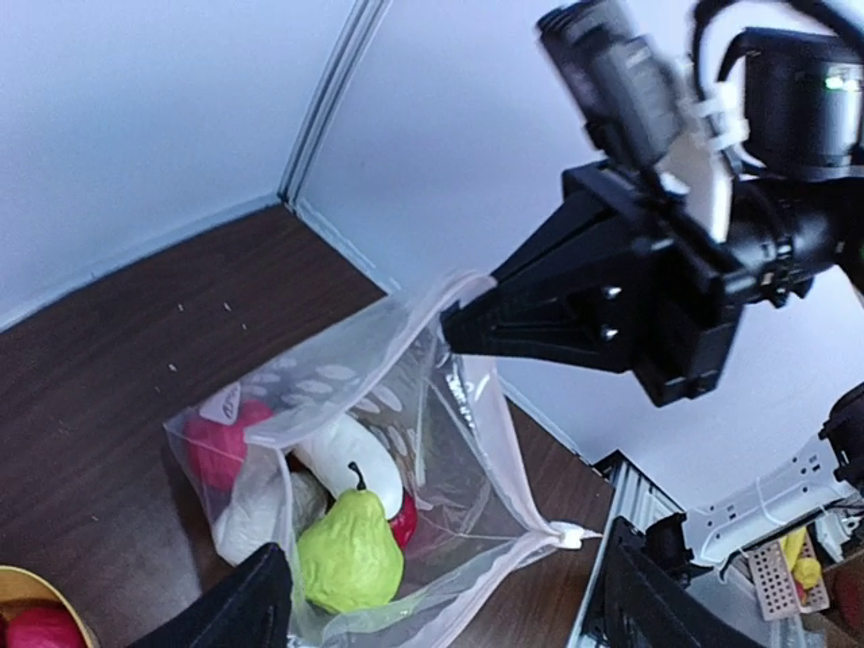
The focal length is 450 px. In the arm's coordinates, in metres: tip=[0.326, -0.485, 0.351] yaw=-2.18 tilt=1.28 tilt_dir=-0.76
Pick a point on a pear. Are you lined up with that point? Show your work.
Pear: pixel (353, 563)
Spot straight below the gripper: below the picture
Error right in the picture ≈ 0.022 m
Error up in the picture ≈ 0.053 m
Picture right, in the arm's axes = (cos(yaw), sin(yaw)) = (cos(-2.18), sin(-2.18)) = (-0.572, -0.820)
Picture up, in the arm's axes = (-sin(yaw), cos(yaw)) = (0.820, -0.572)
Move = error right × picture right + error up × picture up = 0.022 × (-0.572, -0.820) + 0.053 × (0.820, -0.572) = (0.031, -0.048) m
Goal = tip + move = (0.326, -0.485) + (0.031, -0.048) = (0.357, -0.533) m
Distance to move = √(0.031² + (-0.048)²) = 0.057 m
Lined up (within 0.02 m)? 0.057 ≥ 0.02, so no
